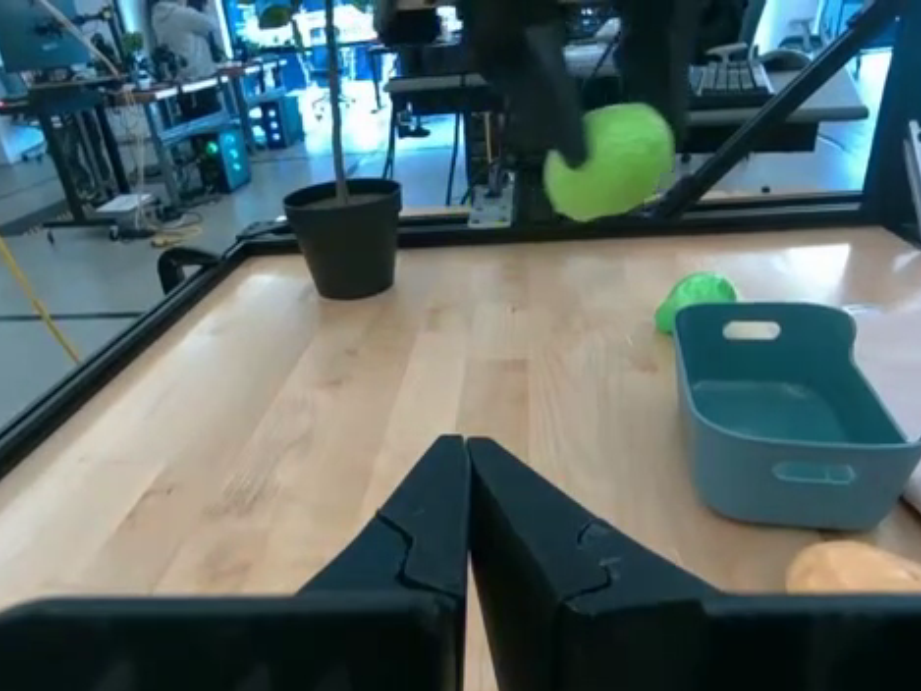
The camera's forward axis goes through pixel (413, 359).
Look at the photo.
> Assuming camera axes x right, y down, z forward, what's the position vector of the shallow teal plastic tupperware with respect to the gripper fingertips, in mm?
(169, 26, 177)
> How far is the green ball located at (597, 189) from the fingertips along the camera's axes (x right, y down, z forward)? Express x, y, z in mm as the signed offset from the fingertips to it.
(69, -92, 163)
